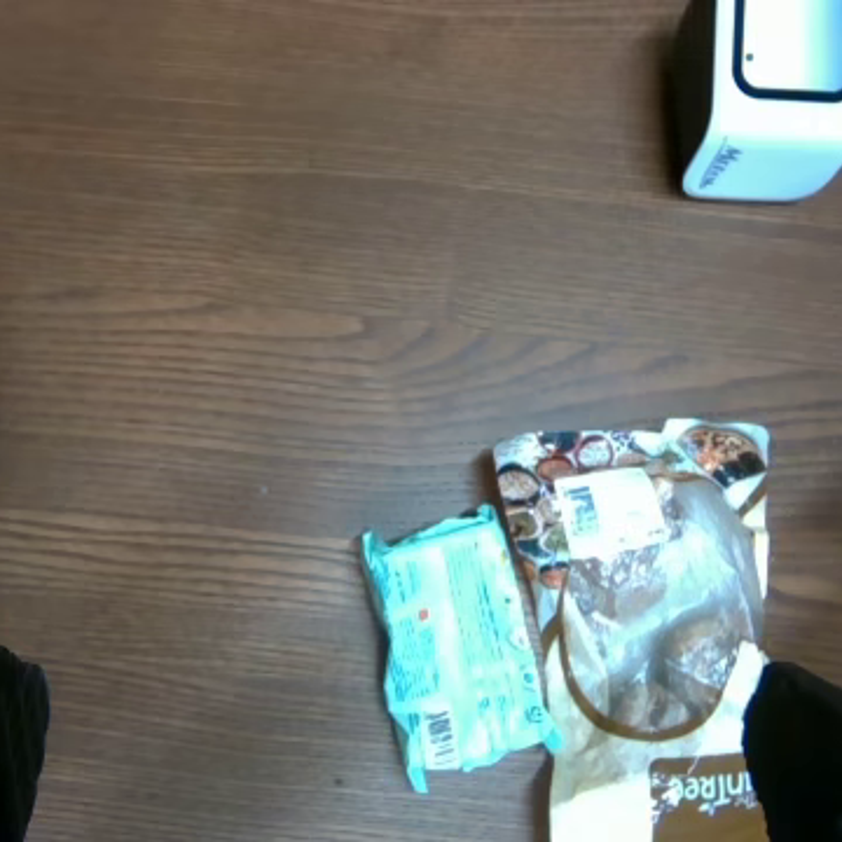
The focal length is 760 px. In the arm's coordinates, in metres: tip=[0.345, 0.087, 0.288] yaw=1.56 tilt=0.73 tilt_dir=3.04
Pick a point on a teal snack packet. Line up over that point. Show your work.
Teal snack packet: at (464, 698)
Where the gripper would land: (333, 648)
Error right in the image ~ 0.062 m
Error up in the image ~ -0.021 m
Image right, in the arm's axes = (cos(yaw), sin(yaw)) = (cos(1.56), sin(1.56)) = (0.011, 1.000)
Image up, in the arm's axes = (-sin(yaw), cos(yaw)) = (-1.000, 0.011)
Move = error right * image right + error up * image up = 0.062 * (0.011, 1.000) + (-0.021) * (-1.000, 0.011) = (0.022, 0.062) m
New position = tip + move = (0.345, 0.087) + (0.022, 0.062) = (0.367, 0.149) m
Length of the move = sqrt(0.022**2 + 0.062**2) = 0.066 m
Already lined up (within 0.02 m)? 0.066 >= 0.02, so no
